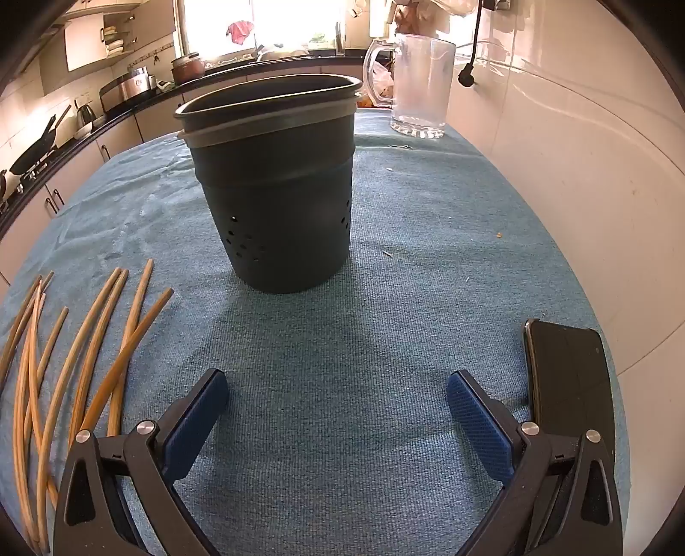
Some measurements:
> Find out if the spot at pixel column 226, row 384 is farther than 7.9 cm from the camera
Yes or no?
Yes
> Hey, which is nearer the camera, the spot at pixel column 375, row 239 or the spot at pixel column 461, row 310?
The spot at pixel column 461, row 310
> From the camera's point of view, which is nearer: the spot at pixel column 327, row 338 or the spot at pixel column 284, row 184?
The spot at pixel column 284, row 184
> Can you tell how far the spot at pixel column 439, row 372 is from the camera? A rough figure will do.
11 cm
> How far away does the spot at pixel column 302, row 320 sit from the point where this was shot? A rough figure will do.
13 cm
